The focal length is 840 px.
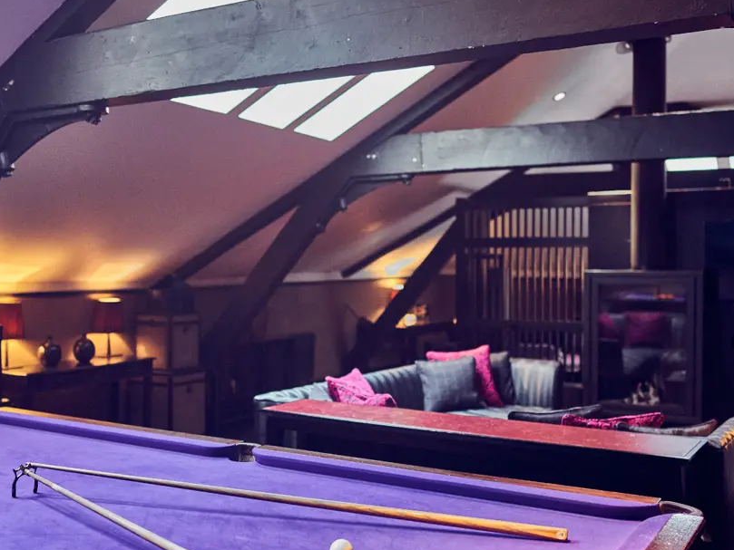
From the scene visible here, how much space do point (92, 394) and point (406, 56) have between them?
511cm

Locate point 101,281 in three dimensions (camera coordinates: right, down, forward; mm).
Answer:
(-2239, 53, 6960)

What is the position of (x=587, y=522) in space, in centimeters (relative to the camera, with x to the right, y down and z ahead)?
(55, 62, 212)

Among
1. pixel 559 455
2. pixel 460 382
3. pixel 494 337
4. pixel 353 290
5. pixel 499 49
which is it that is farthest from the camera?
pixel 353 290

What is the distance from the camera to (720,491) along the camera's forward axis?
11.7 ft

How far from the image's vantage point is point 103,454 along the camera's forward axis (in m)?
2.80

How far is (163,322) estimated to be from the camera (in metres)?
6.96

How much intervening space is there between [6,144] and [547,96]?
5.44 meters

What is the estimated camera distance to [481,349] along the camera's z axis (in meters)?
7.06

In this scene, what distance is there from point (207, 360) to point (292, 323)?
166 cm

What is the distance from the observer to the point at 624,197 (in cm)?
873

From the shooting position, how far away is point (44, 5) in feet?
12.5

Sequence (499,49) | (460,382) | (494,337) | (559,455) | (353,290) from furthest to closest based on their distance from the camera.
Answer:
(353,290) → (494,337) → (460,382) → (559,455) → (499,49)

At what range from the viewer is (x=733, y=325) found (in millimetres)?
7748

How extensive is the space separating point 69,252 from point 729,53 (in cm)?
589

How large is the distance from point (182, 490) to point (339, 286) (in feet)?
26.0

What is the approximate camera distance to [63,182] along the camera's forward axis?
518 centimetres

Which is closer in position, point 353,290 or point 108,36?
point 108,36

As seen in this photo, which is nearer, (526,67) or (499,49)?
(499,49)

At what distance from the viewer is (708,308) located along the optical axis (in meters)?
7.26

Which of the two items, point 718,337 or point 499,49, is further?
point 718,337

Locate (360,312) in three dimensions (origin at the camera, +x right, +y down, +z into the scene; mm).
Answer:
(-89, 475, 10731)

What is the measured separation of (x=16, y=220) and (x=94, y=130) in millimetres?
985
